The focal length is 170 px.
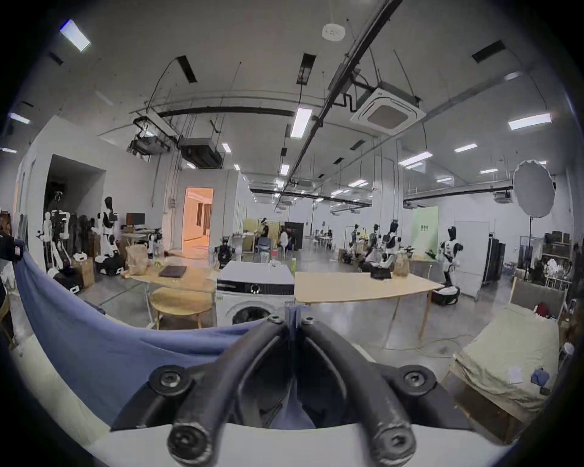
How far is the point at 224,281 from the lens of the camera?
45.11 inches

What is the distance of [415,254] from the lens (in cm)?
394.0

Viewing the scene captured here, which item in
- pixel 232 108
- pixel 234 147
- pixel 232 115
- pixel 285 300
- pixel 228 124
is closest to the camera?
pixel 285 300

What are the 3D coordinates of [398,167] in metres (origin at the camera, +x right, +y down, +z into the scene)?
(4.266, -2.645, 5.774)

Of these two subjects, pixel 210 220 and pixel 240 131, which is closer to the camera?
pixel 210 220

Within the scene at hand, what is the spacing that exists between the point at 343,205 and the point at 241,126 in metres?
5.72

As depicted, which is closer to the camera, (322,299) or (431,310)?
(322,299)

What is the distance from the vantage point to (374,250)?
4.87m

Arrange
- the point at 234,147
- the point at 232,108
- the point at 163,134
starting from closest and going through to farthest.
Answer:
the point at 232,108 → the point at 163,134 → the point at 234,147

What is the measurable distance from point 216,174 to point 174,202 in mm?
1859

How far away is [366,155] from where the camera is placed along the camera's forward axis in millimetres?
5898

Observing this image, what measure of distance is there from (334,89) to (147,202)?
6.26m

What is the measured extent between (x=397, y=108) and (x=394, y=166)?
4569mm

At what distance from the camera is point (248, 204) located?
7944mm

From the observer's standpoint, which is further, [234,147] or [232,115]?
[234,147]

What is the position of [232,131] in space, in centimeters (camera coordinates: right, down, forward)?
(-256.2, -442.4, 635.6)

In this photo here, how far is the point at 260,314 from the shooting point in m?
1.22

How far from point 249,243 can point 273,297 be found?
5.40 meters

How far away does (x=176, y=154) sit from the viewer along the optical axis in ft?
16.14

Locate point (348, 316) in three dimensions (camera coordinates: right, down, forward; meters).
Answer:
(0.868, 1.267, 2.359)

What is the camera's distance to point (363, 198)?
7.81 meters

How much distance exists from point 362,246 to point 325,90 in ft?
17.99

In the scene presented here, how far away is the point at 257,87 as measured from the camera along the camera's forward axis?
3202mm
